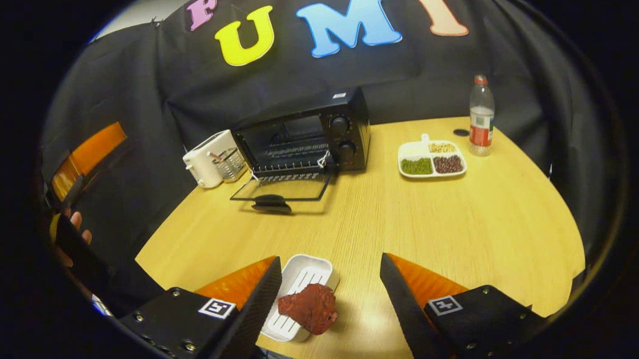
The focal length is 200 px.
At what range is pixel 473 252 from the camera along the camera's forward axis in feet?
0.66

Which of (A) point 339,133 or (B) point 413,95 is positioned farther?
(B) point 413,95

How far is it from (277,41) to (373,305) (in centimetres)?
91.5

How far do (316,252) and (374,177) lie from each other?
0.762 ft

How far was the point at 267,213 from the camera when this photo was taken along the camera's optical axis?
438 mm

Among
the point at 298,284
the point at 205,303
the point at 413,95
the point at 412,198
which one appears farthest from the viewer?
the point at 413,95

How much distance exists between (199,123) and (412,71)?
3.325 feet

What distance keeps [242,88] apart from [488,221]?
0.96m

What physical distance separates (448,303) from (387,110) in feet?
2.35

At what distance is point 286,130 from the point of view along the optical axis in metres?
0.65

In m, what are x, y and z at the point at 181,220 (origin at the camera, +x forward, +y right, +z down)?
(0.537, -0.471, 0.158)

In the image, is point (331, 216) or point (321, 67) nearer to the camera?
point (331, 216)

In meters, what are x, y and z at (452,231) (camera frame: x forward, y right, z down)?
(0.248, 0.207, 0.094)

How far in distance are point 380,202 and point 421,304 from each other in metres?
0.30

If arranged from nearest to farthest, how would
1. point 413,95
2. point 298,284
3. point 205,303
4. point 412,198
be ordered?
point 205,303 < point 298,284 < point 412,198 < point 413,95

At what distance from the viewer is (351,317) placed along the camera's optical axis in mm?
194

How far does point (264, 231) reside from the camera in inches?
15.27

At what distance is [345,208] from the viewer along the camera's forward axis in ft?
1.24

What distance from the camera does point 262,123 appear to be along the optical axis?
0.43 m

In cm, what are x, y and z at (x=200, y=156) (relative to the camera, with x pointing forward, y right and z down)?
(58.2, -40.7, -8.8)

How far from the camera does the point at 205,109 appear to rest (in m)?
0.81

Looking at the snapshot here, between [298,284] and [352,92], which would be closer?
[298,284]

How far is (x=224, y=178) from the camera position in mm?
649
